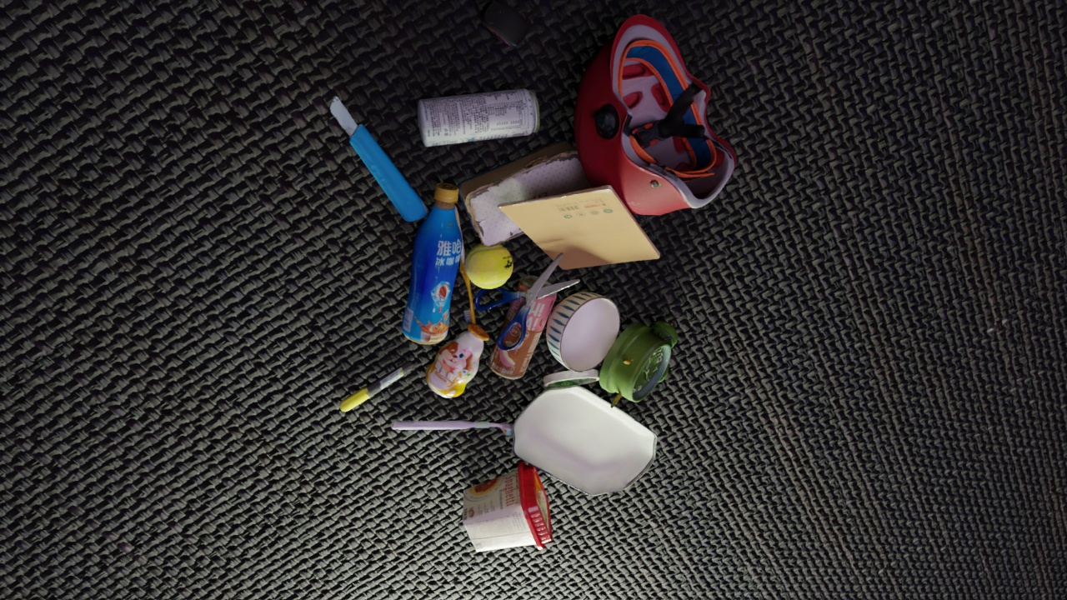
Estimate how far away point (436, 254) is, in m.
0.988
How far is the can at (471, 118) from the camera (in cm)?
95.3
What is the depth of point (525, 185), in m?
0.984
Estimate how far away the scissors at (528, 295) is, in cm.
105.6
